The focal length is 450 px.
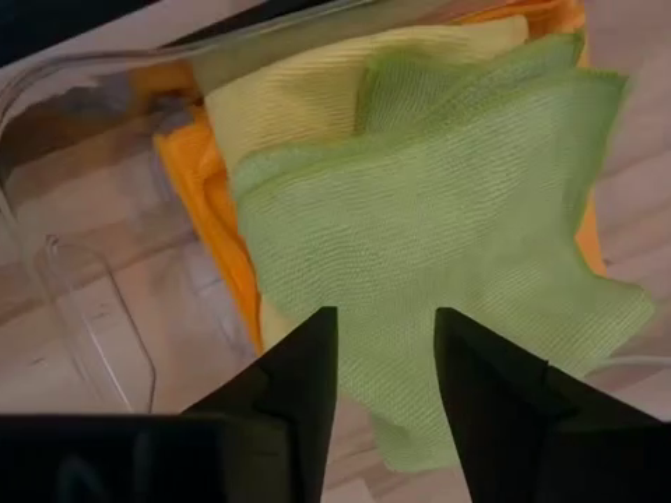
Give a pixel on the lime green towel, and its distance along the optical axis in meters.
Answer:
(463, 239), 0.163 meters

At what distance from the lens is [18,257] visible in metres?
0.232

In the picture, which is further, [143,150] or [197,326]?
[197,326]

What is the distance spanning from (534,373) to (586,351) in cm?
11.3

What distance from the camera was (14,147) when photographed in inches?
8.50

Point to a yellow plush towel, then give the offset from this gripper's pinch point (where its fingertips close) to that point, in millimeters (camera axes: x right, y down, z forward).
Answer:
(308, 91), offset (-25, -84, 72)

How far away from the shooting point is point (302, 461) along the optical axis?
6.5 cm

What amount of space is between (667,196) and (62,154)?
326mm

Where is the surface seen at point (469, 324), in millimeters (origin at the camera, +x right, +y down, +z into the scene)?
(28, 15, 92)

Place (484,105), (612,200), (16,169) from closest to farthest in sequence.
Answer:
(484,105), (16,169), (612,200)

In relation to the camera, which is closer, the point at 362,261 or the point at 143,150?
the point at 362,261

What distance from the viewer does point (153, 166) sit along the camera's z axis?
22.6 centimetres

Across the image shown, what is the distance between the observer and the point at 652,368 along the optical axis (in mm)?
285

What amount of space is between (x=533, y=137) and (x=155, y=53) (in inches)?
6.40

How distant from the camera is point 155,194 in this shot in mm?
229

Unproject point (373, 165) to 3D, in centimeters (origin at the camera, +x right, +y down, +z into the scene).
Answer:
(1.3, -2.8, 15.0)

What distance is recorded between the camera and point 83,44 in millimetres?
197

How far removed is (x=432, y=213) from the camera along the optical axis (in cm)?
15.7

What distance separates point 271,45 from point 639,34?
19.0 centimetres
